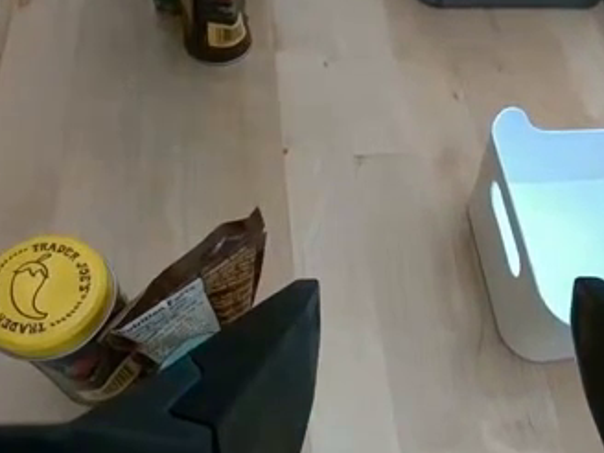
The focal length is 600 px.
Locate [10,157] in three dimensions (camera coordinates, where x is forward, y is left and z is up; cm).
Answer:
(40.2, 18.1, 4.4)

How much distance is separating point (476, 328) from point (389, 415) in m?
0.075

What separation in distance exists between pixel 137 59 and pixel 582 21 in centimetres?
36.8

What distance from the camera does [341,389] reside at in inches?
13.29

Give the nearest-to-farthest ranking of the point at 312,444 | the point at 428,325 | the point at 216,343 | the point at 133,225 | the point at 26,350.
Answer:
the point at 216,343 < the point at 26,350 < the point at 312,444 < the point at 428,325 < the point at 133,225

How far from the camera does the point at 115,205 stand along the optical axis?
38.8 centimetres

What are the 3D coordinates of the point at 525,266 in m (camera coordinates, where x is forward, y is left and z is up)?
(0.293, -0.114, -0.020)

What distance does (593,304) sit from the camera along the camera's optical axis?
8.9 centimetres

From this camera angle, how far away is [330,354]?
0.346 m

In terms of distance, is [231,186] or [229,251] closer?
[229,251]

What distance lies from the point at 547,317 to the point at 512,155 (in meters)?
0.125

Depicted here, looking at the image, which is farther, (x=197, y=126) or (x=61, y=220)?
(x=197, y=126)

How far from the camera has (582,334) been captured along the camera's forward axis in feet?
0.307

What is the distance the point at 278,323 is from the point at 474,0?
0.457m

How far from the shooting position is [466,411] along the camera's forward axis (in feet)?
1.089

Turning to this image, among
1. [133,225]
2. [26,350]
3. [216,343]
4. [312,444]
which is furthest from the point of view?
[133,225]

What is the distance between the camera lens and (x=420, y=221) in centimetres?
38.8

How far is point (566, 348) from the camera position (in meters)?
0.315

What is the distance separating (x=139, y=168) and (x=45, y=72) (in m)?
0.106

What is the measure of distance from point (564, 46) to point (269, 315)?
1.541ft

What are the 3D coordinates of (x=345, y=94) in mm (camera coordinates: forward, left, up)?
(435, -33, 97)

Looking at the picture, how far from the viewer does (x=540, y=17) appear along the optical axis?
0.484 m

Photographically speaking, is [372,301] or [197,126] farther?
[197,126]
